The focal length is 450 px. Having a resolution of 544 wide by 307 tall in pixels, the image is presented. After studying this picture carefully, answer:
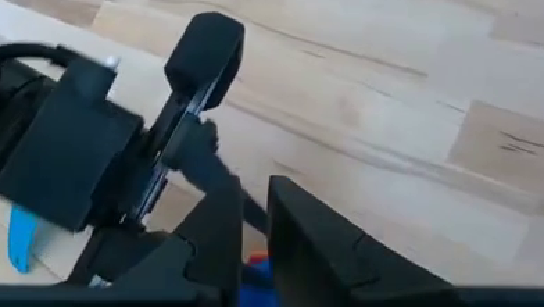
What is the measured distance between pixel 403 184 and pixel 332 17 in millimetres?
139

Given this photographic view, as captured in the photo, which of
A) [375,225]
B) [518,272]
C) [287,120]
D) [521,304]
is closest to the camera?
[521,304]

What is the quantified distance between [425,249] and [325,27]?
0.176 m

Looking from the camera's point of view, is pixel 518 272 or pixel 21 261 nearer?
pixel 518 272

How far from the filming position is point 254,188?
13.60 inches

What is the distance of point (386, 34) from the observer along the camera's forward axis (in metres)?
0.336

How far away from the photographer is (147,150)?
210 millimetres

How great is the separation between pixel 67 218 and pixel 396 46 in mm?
254

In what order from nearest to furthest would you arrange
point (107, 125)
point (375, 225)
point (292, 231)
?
point (292, 231) → point (107, 125) → point (375, 225)

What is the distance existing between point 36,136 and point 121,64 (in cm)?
27.5

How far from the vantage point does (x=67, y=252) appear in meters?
0.396

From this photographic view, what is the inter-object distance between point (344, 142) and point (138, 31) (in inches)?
9.34

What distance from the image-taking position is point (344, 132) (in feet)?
1.085

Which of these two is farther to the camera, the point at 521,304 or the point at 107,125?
the point at 107,125

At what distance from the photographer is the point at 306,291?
0.080 m

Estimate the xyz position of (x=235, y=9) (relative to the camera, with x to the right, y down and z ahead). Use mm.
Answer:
(-33, -128, 390)

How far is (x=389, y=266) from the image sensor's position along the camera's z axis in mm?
68

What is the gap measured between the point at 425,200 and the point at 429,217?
11mm

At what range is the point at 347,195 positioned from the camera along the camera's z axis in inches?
12.60

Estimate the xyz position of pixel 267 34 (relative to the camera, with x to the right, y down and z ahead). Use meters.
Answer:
(-0.005, -0.100, 0.372)

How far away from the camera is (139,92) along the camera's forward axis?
0.409 m

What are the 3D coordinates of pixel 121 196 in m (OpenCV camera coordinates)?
(-0.070, 0.020, 0.203)
